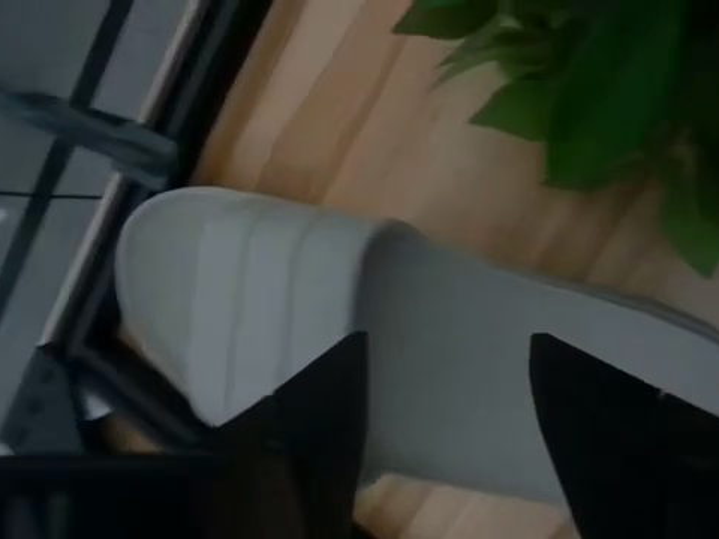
Query: I need the actual distance from the point at (400, 487) to the point at (504, 361), not the on-screen one. Give it in metres. Use a full sentence.
Result: distance from the point at (400, 487) to the point at (504, 361) is roughly 0.081 metres
Query: What depth does the camera see the point at (39, 475) at (metres)? Use a full sentence.
Result: The point at (39, 475) sits 0.037 metres from the camera.
Query: how far apart the point at (39, 475) and the point at (170, 291)
Give it in metres. Use a full sentence.
Result: Going straight from the point at (39, 475) to the point at (170, 291) covers 0.183 metres.
